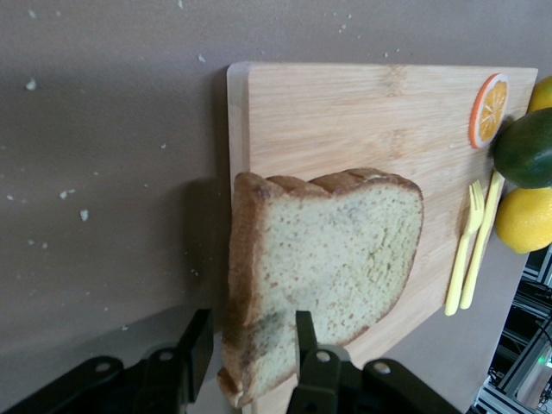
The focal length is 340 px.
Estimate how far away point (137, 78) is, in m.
0.118
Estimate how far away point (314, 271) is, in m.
0.162
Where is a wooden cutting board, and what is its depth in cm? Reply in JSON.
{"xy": [307, 121], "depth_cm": 15.4}
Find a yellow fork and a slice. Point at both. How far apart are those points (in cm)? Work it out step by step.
Yellow fork: at (476, 193), depth ≈ 29.8 cm
Slice: at (492, 101), depth ≈ 26.1 cm
Gap across the image ≈ 7.2 cm
Depth gap = 29.8 - 26.1 = 3.7 cm
Total distance = sqrt(gap across the image^2 + depth gap^2) = sqrt(7.2^2 + 3.7^2) = 8.1 cm
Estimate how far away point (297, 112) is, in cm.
14.9
